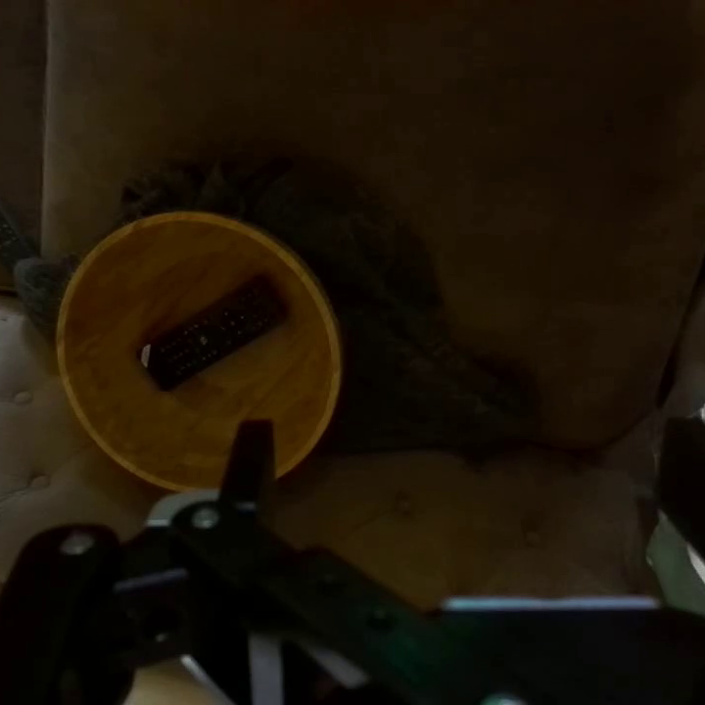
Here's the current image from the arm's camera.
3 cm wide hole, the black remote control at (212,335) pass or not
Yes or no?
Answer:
No.
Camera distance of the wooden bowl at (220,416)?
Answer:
801 mm.
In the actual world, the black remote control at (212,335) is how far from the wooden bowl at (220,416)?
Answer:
93 mm.
